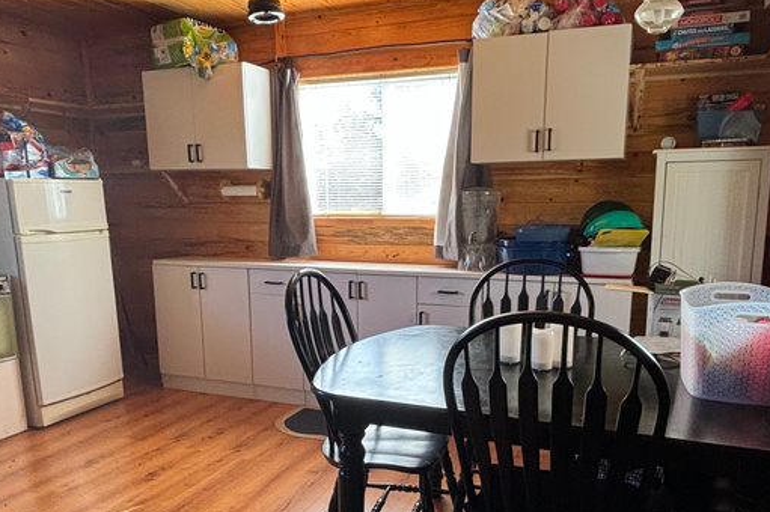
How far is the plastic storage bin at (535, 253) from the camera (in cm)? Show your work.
Opposite edges: (498, 250), (572, 254)
Actual span: about 38.7 cm
Apparent span = sqrt((572 - 498)^2 + (254 - 250)^2) = 74 px
Focal length: about 610 px
Distance from the camera = focal length * actual span / apparent span = 610 * 38.7 / 74 = 319.0 cm
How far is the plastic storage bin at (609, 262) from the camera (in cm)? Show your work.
Opposite edges: (580, 260), (636, 262)
Actual span: about 28.1 cm
Apparent span = sqrt((636 - 580)^2 + (262 - 260)^2) = 56 px
Distance from the camera = focal length * actual span / apparent span = 610 * 28.1 / 56 = 306.1 cm
